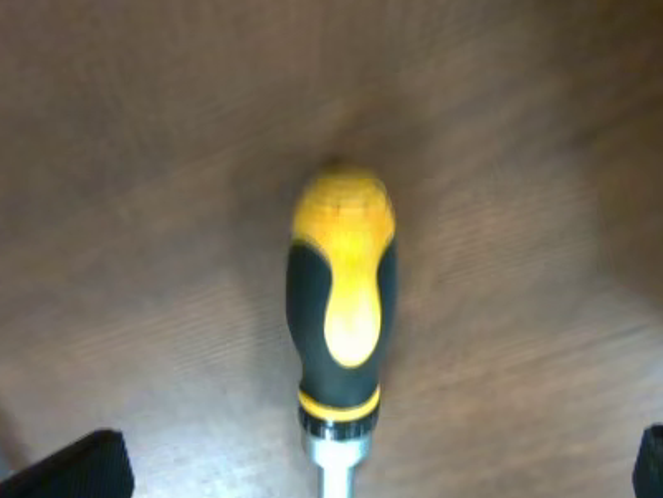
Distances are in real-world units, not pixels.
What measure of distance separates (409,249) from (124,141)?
0.087m

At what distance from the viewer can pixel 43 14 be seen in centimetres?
15.4

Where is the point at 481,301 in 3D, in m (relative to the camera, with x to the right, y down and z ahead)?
(0.046, 0.016, 0.161)

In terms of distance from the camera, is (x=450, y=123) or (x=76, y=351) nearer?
(x=450, y=123)

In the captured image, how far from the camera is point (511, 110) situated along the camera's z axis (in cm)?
14.5

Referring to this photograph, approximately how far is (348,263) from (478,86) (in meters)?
0.061

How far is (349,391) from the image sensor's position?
14.7 centimetres

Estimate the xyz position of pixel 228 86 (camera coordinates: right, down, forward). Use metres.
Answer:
(-0.028, -0.044, 0.153)

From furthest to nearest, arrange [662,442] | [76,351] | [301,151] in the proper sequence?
[76,351] → [301,151] → [662,442]

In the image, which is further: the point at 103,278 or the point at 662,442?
the point at 103,278

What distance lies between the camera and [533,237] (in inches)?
6.06

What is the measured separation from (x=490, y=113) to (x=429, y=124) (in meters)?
0.017

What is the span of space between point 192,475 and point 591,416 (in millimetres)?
139

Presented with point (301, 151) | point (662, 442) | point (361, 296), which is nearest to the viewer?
point (662, 442)

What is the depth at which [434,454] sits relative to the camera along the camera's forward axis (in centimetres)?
17.9

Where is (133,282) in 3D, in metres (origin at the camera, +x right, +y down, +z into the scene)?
(-0.061, 0.010, 0.173)

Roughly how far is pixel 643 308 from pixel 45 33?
0.621 feet

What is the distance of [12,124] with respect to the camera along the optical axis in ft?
0.536

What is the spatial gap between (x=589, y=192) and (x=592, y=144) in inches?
0.53

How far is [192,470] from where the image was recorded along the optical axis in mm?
192

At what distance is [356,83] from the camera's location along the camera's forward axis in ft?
0.486

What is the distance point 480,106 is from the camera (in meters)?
0.146

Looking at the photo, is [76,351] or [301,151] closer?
[301,151]
